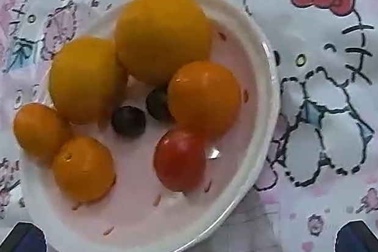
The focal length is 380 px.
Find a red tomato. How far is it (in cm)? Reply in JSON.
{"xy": [180, 159], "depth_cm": 20.7}
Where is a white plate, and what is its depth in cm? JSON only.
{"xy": [165, 228], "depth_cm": 21.3}
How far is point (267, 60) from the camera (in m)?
0.207
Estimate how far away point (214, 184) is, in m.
0.215
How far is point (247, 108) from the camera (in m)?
0.219
